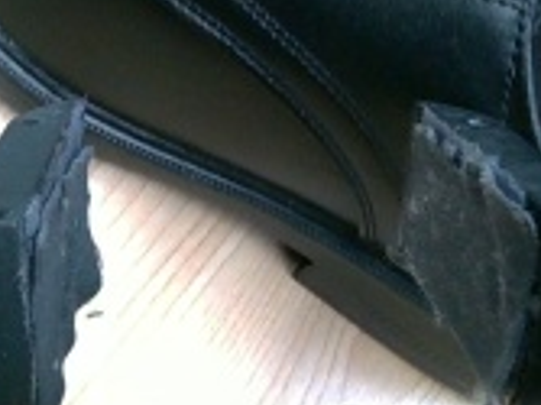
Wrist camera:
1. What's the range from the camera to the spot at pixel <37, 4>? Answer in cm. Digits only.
15.4
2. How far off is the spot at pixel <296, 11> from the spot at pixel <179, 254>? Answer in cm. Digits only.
7.6
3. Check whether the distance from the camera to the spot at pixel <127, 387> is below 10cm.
No
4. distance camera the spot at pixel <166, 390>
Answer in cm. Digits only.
17.0
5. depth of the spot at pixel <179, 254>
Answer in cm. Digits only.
18.2
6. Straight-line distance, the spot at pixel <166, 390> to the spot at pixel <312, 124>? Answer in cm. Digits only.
7.4
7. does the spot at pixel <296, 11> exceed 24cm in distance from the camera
No
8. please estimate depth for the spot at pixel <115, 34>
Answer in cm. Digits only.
15.0
